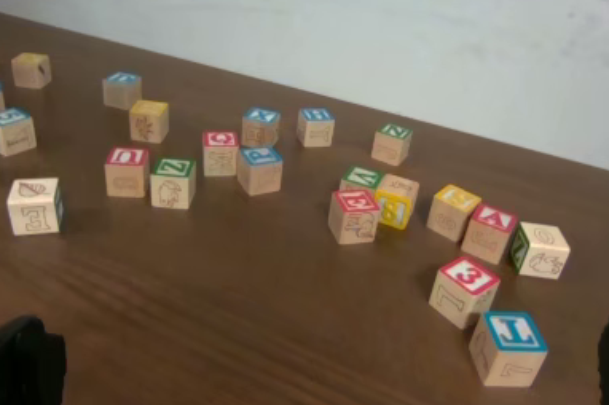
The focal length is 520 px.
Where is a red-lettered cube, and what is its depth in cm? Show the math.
Pixel: (354, 211)
Endpoints: (354, 190), (354, 243)
Apparent span = 243 − 190 = 53 px
Real span ≈ 4.1 cm
Distance = focal length × real span ÷ apparent span = 520 × 4.1 ÷ 53 = 40.2 cm
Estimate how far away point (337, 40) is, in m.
0.630
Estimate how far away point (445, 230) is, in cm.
42.3
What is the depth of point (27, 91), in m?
0.580
